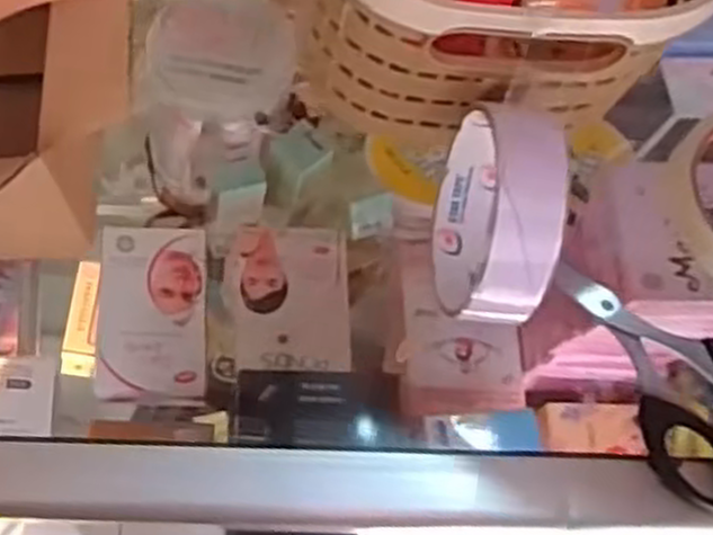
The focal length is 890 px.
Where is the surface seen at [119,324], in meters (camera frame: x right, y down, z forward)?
(-0.154, 0.037, 0.559)

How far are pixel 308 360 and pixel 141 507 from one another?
0.139 meters

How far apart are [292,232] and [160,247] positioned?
0.290 ft

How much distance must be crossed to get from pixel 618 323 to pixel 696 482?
6.9 cm

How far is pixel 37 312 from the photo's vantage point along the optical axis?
77.0cm

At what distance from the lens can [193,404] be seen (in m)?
0.555

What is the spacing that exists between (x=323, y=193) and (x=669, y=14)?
0.313 m

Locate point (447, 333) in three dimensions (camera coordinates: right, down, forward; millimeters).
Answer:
(53, 42, 579)

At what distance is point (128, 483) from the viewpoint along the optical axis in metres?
0.498

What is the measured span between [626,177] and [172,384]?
0.928ft

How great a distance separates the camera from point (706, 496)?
15.20 inches

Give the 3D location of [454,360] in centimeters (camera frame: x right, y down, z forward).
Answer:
(5.7, 5.9, 57.7)

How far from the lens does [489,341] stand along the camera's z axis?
0.586 m

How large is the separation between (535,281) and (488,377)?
261 mm

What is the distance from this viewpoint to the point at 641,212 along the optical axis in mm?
481

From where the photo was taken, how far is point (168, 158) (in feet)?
1.989

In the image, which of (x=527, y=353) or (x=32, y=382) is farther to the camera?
(x=527, y=353)

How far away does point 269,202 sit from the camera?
1.942 ft

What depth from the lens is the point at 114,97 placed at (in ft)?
0.884
